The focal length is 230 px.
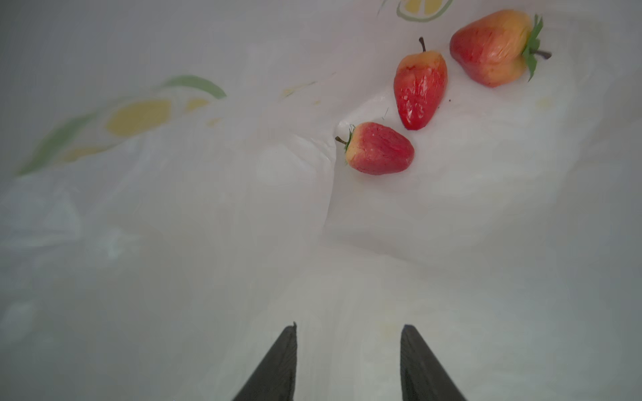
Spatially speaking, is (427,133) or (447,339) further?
(427,133)

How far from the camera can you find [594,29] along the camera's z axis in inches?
7.71

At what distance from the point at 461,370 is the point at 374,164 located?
7.43 inches

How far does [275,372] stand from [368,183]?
21.9 centimetres

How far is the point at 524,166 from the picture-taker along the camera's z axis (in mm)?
201

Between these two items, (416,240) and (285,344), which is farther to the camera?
(416,240)

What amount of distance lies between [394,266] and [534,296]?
0.110m

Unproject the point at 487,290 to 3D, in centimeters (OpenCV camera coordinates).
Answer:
(13.2, 6.9, 19.2)

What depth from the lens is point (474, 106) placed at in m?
0.231

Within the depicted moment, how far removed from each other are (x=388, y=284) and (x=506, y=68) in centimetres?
22.8

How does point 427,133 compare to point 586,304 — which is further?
point 427,133

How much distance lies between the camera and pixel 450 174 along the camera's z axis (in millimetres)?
228

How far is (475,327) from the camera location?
0.189 m

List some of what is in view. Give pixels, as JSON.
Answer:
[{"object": "plastic bag", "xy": [174, 208]}]

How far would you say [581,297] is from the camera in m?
0.164

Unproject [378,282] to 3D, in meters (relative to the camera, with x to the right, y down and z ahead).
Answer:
(0.048, 0.077, 0.234)

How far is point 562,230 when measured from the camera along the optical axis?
180 mm

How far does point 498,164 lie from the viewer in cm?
21.1
